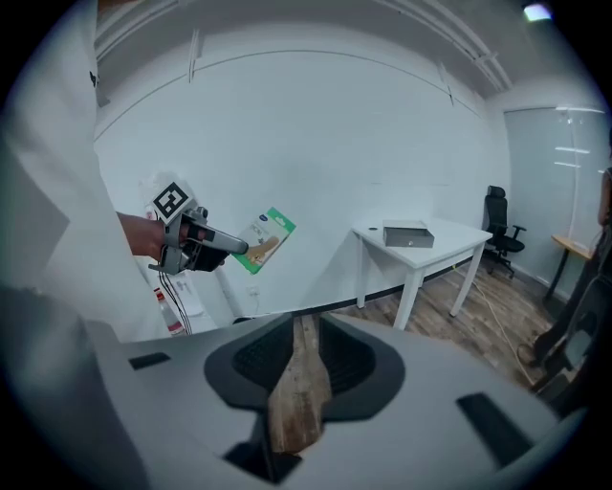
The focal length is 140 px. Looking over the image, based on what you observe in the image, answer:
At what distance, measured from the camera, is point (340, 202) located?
878 millimetres

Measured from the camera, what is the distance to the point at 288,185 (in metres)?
0.804

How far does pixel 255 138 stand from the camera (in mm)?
692

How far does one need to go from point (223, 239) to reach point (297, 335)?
3.169ft

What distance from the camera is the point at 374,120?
735 mm

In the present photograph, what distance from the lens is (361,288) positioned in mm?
1066

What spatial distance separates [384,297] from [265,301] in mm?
1032

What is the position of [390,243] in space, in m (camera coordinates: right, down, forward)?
(0.361, 0.001, 0.574)

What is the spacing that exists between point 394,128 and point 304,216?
90.6 centimetres

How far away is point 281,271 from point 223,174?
706 millimetres

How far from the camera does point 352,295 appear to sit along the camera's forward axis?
1120 mm

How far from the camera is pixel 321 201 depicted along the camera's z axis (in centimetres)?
86.0

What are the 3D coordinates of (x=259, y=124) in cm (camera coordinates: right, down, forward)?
(-27.1, -67.8, 66.9)

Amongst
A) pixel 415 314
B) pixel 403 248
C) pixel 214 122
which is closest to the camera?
pixel 403 248

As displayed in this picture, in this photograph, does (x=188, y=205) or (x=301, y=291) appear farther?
(x=301, y=291)

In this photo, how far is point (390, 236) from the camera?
566mm

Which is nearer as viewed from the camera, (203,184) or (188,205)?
(188,205)
